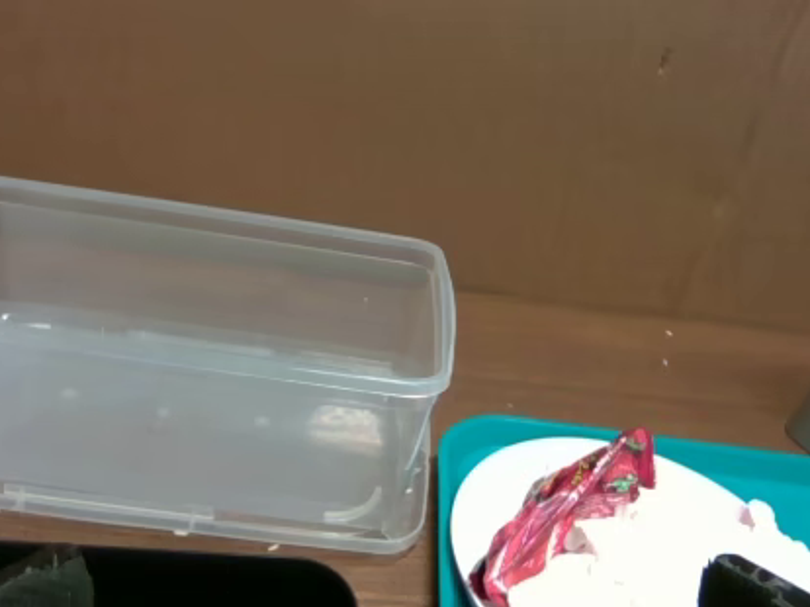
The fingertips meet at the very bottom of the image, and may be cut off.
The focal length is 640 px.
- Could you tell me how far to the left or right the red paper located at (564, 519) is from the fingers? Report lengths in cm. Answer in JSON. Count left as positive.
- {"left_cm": -8.1}
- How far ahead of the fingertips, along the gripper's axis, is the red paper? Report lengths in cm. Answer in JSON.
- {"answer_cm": 16.8}
